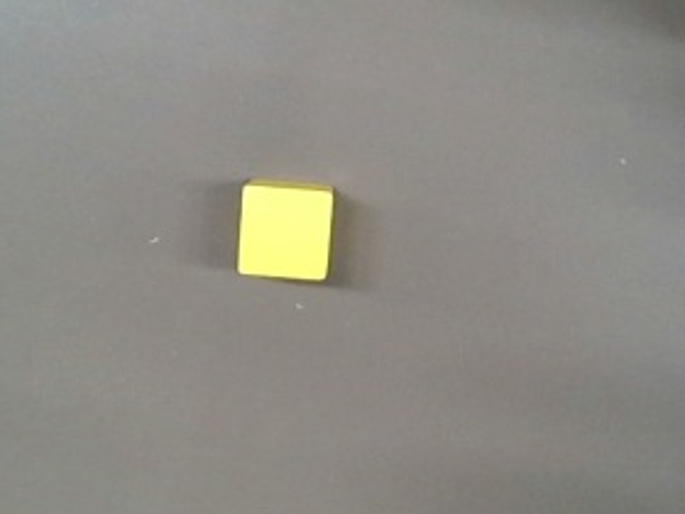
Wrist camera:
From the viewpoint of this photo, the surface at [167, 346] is 22.9 in away.
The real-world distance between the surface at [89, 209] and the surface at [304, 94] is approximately 5.8 in.
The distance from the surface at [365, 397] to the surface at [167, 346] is 4.9 in.
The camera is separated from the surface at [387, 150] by 22.1 in.
